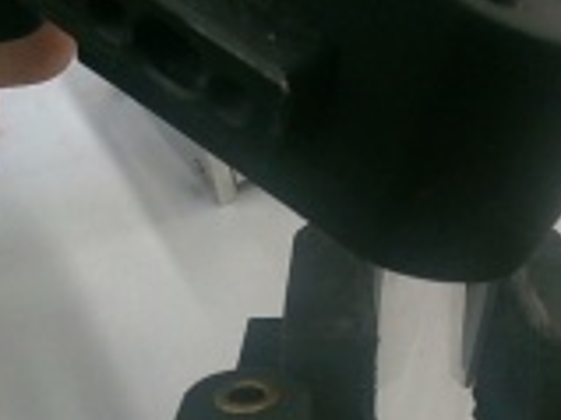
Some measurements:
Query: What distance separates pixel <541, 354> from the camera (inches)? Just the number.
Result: 2.9
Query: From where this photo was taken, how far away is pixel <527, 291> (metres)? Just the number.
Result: 0.081
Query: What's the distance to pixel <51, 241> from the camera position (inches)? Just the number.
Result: 10.7
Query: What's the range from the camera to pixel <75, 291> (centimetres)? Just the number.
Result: 25.2
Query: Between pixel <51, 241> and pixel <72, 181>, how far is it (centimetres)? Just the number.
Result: 2.9
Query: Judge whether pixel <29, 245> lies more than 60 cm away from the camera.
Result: No.
